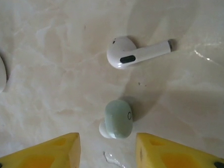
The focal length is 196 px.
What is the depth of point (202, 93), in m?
0.086
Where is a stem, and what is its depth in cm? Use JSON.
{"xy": [136, 51], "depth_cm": 9.0}
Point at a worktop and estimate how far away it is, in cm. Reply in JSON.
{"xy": [47, 7], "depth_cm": 14.2}
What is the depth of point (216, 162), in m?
0.064
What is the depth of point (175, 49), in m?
0.090
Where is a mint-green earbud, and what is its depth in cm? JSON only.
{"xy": [117, 118], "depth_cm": 10.3}
